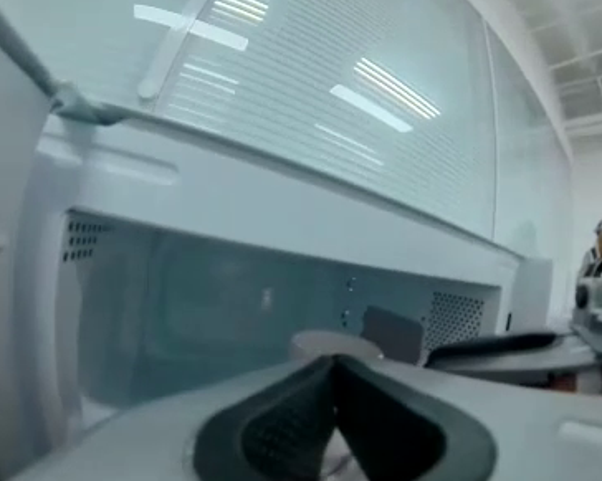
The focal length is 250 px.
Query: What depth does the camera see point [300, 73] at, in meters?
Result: 0.591 m
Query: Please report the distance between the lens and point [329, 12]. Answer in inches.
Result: 25.0 in
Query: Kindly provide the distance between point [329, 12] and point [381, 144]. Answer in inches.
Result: 18.8 in
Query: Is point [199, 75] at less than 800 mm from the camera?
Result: yes
